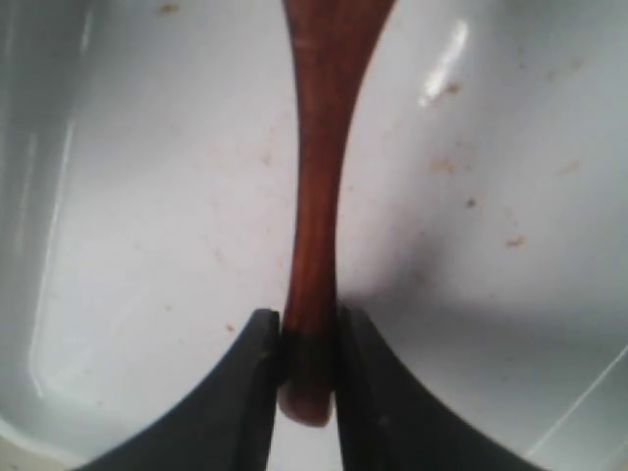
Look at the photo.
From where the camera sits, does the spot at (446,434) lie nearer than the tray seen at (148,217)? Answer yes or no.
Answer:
Yes.
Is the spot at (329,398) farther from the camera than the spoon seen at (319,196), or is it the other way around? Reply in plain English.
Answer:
Between the spoon seen at (319,196) and the spot at (329,398), the one that lies farther from the camera is the spot at (329,398).
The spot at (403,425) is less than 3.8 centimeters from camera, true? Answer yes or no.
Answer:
No.
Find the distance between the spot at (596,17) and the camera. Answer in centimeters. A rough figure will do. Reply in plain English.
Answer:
The spot at (596,17) is at a depth of 10 centimeters.
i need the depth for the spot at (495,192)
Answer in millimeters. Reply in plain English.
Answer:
Seen from the camera, the spot at (495,192) lies at a depth of 114 millimeters.
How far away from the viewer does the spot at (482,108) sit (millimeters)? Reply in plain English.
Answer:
Along the camera's viewing axis, the spot at (482,108) is 106 millimeters out.
